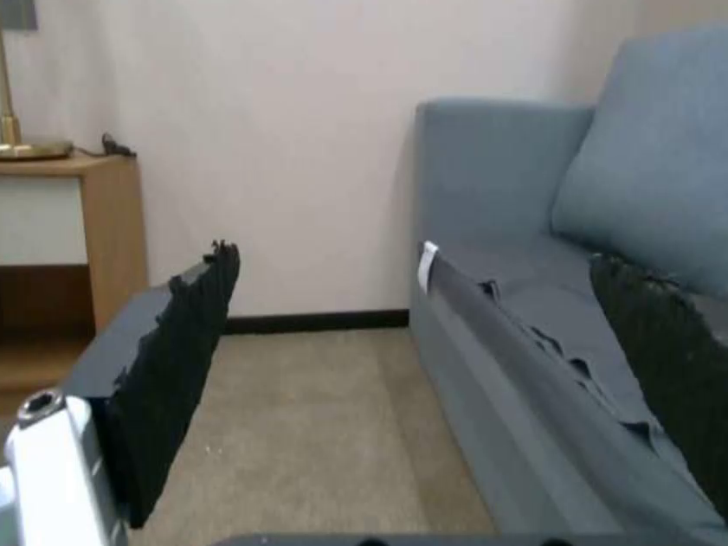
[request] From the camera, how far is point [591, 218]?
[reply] Estimated at 103.7 centimeters.
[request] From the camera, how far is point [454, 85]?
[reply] Estimated at 133.0 centimeters.
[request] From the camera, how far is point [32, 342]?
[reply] Estimated at 114.4 centimeters.
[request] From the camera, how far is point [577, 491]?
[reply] Estimated at 47.2 centimeters.
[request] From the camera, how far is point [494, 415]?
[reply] Estimated at 68.4 centimeters.
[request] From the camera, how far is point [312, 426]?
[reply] Estimated at 100.2 centimeters.
